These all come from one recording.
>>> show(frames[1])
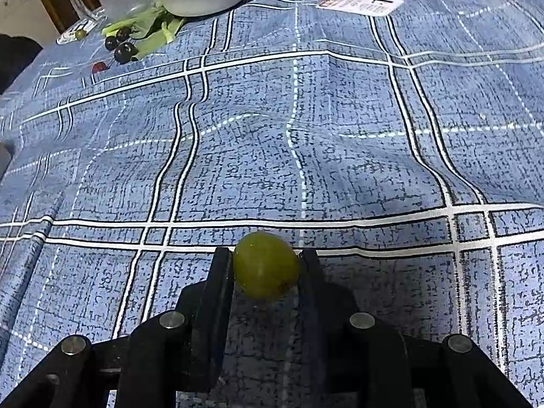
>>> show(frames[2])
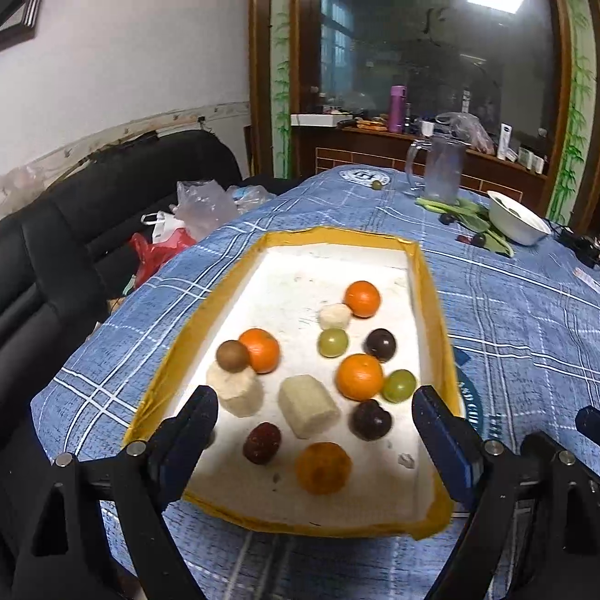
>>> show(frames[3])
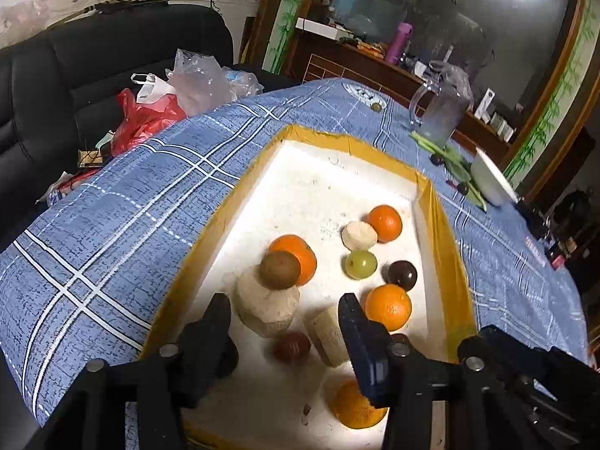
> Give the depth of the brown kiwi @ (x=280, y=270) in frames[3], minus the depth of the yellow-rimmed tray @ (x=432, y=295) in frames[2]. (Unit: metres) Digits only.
-0.099
